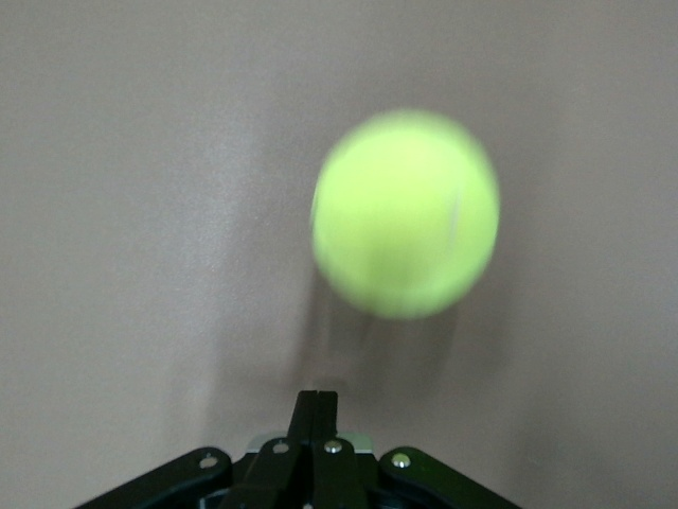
The additional distance from the camera to the surface at (489, 108), beyond the ball at (405, 212), is 3.6 cm.
The direct distance between the surface at (66, 456) and the ball at (405, 212) works out to 16.6 cm.
The surface at (256, 230) and the surface at (489, 108) are 11.0 cm apart.
